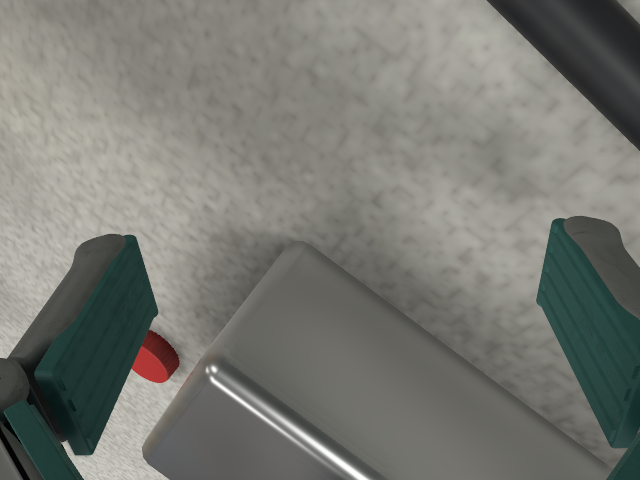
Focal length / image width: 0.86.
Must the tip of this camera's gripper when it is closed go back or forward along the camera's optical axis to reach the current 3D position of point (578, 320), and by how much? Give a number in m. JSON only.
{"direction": "back", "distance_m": 0.023}

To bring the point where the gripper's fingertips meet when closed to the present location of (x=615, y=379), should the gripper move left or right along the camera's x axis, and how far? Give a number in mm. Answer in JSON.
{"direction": "right", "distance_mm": 47}

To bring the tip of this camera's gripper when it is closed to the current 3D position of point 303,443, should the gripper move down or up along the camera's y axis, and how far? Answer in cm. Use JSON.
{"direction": "down", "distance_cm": 6.1}

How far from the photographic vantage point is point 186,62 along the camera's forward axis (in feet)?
0.646

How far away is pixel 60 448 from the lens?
8.5 centimetres

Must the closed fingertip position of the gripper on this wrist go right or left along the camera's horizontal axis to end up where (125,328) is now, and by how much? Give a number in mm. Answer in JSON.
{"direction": "left", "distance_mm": 49}

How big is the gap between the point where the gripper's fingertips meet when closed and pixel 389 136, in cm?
6.1

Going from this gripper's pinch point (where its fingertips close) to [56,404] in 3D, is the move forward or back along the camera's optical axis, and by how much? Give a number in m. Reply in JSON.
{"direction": "back", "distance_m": 0.036}

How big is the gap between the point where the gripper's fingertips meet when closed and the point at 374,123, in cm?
6.3

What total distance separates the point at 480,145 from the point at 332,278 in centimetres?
8.2

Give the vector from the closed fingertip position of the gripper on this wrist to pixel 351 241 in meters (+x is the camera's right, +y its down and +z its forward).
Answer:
(0.007, -0.006, 0.079)

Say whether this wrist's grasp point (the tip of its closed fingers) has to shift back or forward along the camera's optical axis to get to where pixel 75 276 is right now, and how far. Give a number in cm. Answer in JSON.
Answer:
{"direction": "back", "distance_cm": 1.8}

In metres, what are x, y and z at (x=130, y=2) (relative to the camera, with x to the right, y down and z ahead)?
(-0.066, -0.082, 0.192)

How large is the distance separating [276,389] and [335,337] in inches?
1.29

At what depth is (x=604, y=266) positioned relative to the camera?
10.9 centimetres

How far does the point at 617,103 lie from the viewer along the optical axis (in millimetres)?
136

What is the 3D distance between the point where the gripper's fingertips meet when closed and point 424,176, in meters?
0.062

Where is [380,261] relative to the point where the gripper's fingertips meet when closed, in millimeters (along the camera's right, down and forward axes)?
(18, 2, 79)

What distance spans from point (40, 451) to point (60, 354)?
21 millimetres

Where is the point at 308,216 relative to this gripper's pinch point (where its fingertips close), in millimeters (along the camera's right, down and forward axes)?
(-10, -15, 81)
